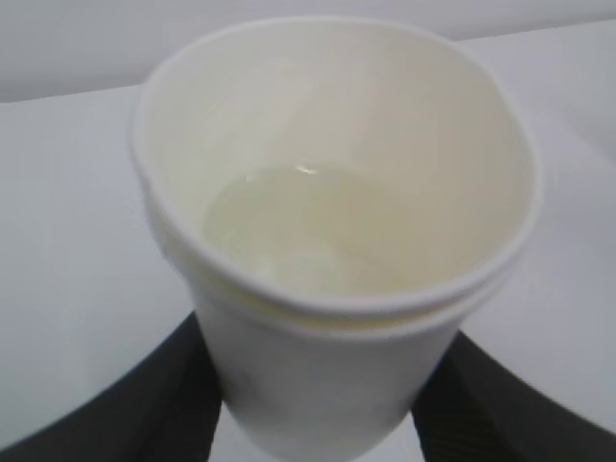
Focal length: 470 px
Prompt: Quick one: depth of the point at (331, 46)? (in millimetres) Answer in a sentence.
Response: The camera's distance to the point at (331, 46) comes out to 109mm.

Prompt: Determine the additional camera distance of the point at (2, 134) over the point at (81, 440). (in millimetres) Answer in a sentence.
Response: The depth gap between the point at (81, 440) and the farther point at (2, 134) is 245mm.

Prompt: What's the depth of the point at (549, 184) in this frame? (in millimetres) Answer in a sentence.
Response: The camera sees the point at (549, 184) at a depth of 345mm.

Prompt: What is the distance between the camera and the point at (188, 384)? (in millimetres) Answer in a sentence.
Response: As far as I can tell, the point at (188, 384) is 89mm from the camera.

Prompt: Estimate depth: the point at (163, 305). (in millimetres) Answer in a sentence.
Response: In this image, the depth of the point at (163, 305) is roughly 235mm.

